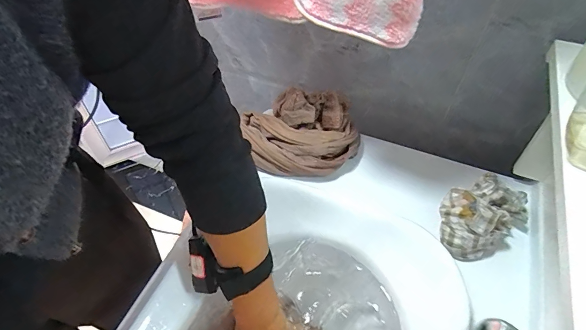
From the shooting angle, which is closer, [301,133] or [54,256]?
[54,256]

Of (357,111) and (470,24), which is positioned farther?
(357,111)

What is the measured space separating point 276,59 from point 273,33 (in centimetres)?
5.5

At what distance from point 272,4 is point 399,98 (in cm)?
30.4

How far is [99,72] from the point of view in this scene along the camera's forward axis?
0.243 meters

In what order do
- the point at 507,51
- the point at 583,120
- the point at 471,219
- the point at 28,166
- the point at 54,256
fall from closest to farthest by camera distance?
the point at 28,166 → the point at 583,120 → the point at 54,256 → the point at 471,219 → the point at 507,51

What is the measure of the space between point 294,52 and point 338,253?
13.48 inches

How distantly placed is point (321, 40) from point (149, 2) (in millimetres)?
395

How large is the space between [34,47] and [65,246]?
26.0 centimetres

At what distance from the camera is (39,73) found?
219 mm

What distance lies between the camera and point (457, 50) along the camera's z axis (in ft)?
1.776

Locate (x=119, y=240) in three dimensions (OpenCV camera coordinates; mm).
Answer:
(-258, 112, 536)

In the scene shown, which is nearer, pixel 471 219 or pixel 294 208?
pixel 471 219

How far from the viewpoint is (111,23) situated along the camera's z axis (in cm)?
21.5

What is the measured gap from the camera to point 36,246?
354mm

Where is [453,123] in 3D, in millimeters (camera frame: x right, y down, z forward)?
(275, -71, 618)

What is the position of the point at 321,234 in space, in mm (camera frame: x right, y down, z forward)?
(41, 101, 521)

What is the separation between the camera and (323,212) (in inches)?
20.67

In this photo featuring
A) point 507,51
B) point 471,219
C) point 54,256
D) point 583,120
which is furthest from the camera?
point 507,51

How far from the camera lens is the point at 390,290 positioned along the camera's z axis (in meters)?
0.471

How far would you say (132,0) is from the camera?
0.722ft

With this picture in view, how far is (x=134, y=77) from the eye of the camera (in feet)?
0.791

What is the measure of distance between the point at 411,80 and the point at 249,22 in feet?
0.964
